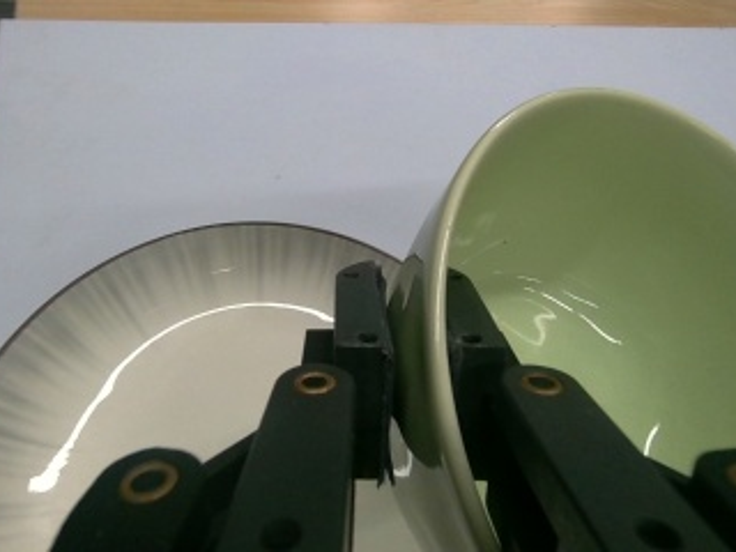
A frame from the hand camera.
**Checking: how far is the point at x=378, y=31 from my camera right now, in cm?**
~36.0 cm.

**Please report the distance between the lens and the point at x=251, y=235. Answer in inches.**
~7.9 in.

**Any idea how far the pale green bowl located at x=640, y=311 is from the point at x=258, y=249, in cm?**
~13.7 cm.

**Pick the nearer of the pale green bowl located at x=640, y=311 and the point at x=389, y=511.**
The pale green bowl located at x=640, y=311.

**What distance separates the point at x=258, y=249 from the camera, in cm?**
~20.3 cm.

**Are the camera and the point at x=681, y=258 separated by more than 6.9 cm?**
Yes.

